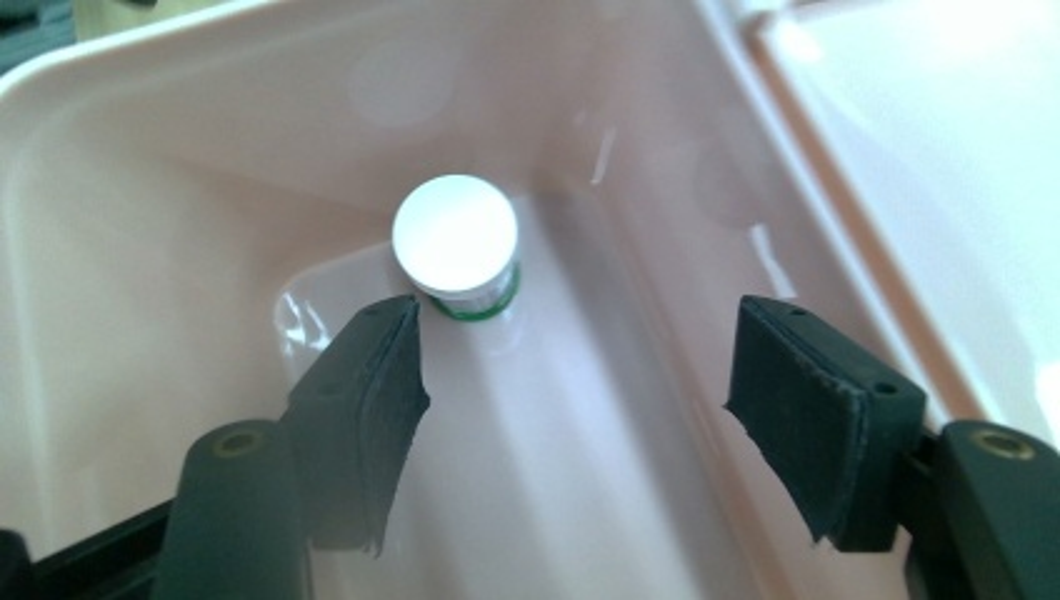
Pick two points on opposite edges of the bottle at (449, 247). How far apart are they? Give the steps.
Actual span ≈ 4.0 cm
Edges: (393, 247), (518, 247)
Apparent span = 518 - 393 = 125 px
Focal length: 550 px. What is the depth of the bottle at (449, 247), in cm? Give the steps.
Distance = focal length * actual span / apparent span = 550 * 4.0 / 125 = 17.6 cm
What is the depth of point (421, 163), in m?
0.199
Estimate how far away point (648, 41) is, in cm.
15.7
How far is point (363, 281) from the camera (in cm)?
23.3
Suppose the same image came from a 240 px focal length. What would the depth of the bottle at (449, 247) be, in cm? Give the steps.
Distance = focal length * actual span / apparent span = 240 * 4.0 / 125 = 7.7 cm
